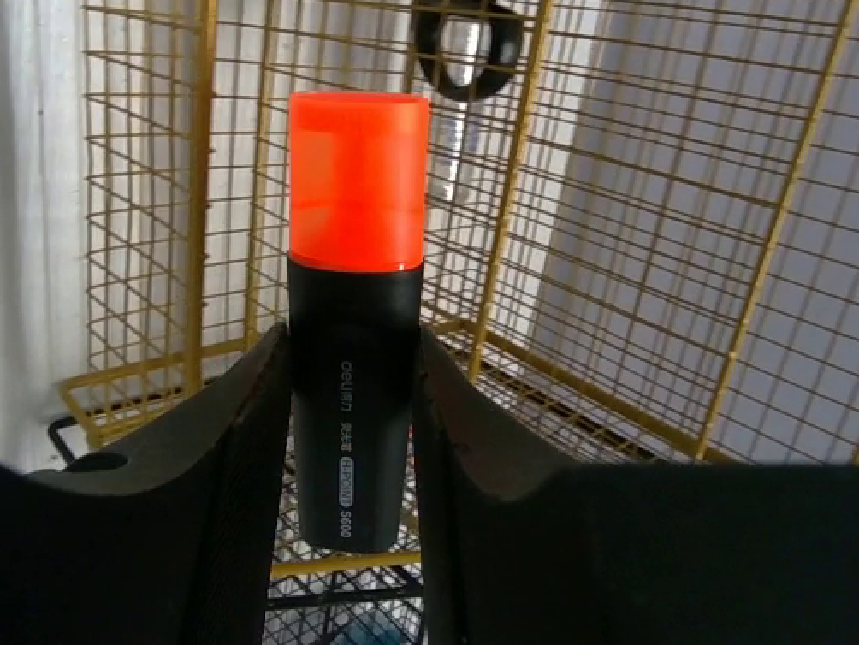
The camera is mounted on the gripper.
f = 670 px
Does the orange-capped highlighter at pixel (358, 144) have a width larger than 5 cm? Reply YES or NO.
Answer: NO.
